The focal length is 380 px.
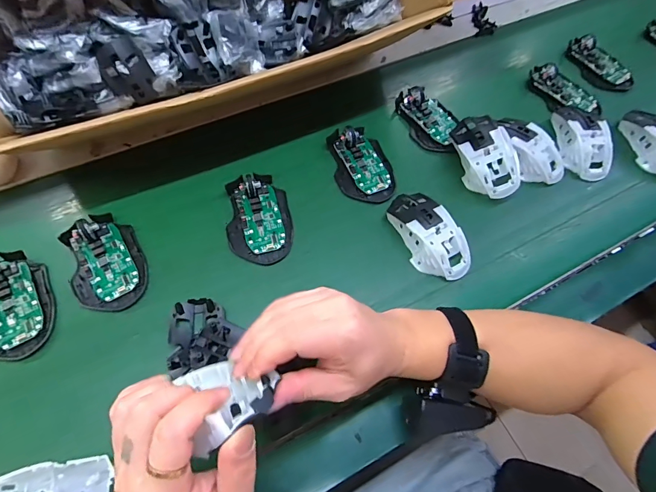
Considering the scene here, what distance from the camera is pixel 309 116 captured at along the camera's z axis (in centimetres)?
76.0

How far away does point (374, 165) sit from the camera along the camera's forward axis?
489 millimetres

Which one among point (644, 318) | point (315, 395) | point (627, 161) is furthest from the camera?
point (644, 318)

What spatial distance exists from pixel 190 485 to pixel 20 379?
0.797ft

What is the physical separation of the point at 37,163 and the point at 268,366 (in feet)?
1.387

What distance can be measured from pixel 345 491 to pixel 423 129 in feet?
1.567

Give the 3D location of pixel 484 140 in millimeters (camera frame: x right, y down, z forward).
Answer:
(190, -128, 462)

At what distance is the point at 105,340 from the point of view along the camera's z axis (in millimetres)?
379

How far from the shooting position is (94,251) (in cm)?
41.1

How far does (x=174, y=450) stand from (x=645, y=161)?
2.059 feet

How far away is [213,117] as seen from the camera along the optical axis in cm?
52.0

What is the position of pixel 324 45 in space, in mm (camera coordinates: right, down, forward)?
(-5, -262, 498)

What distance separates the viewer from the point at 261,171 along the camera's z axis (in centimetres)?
48.0

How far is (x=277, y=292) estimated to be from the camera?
41.2 cm

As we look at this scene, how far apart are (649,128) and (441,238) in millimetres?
344

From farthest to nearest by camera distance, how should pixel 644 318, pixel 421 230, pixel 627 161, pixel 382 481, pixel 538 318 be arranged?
pixel 644 318 > pixel 627 161 > pixel 382 481 > pixel 421 230 > pixel 538 318

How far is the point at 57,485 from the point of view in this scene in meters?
0.317

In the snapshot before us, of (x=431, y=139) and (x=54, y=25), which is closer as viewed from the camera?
(x=54, y=25)

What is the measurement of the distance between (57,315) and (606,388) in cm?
50.0

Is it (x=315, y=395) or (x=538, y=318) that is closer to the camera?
(x=315, y=395)

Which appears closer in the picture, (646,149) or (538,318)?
(538,318)

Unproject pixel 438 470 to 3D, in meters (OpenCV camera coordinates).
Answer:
(0.136, 0.276, 0.468)

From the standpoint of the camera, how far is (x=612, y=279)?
42.9 centimetres
